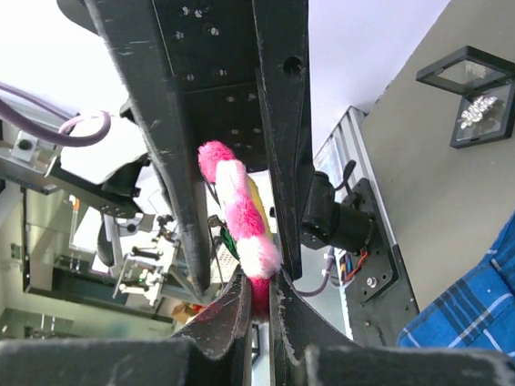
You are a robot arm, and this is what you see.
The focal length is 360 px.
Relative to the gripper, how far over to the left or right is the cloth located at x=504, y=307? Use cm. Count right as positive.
19.5

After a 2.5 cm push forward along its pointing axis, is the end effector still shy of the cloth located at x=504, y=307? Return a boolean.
true

